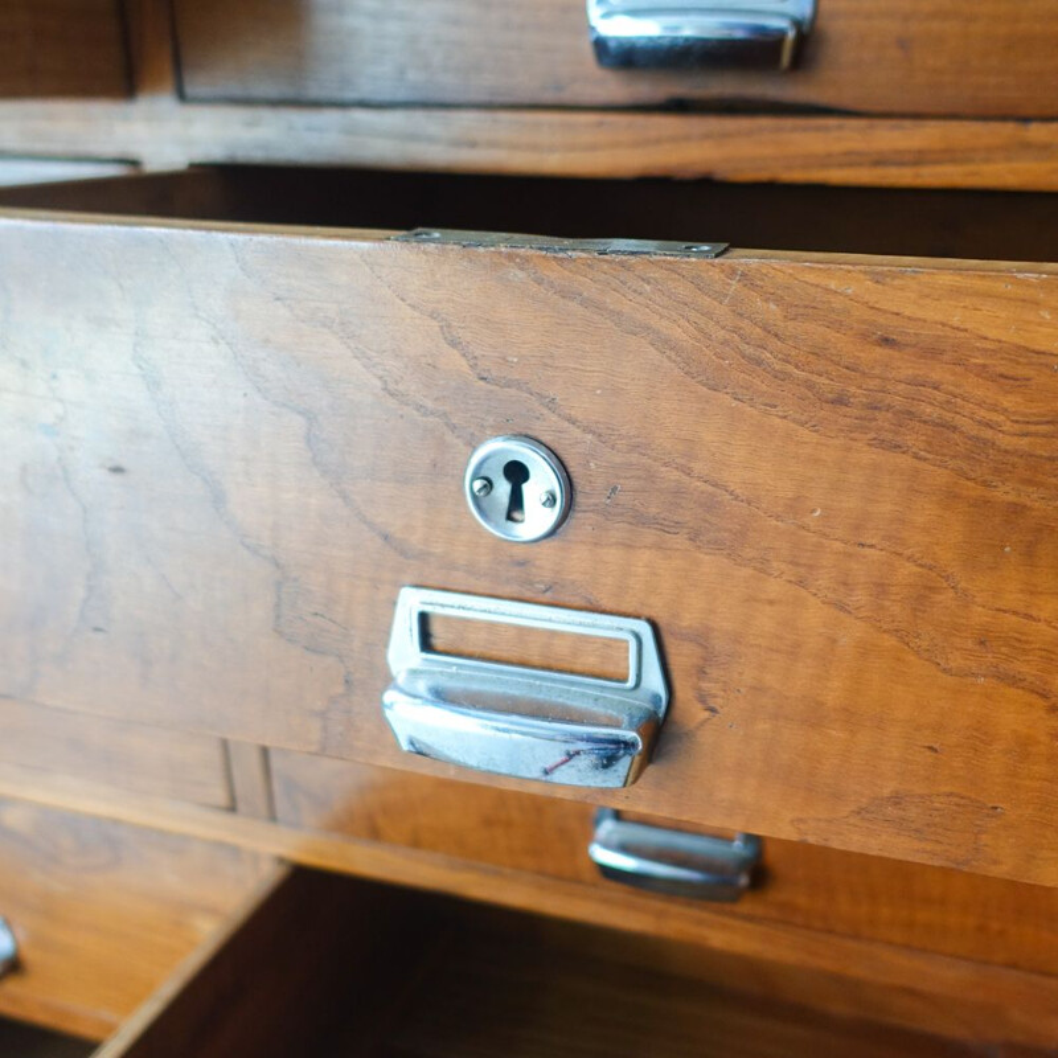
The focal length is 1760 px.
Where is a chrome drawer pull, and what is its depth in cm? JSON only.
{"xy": [523, 696], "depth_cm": 44.1}
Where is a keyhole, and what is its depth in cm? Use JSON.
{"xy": [516, 488], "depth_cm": 42.1}
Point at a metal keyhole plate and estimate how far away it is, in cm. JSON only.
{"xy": [517, 488], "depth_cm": 42.1}
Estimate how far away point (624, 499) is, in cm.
41.4
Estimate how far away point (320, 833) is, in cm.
56.6
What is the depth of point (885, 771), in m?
0.426
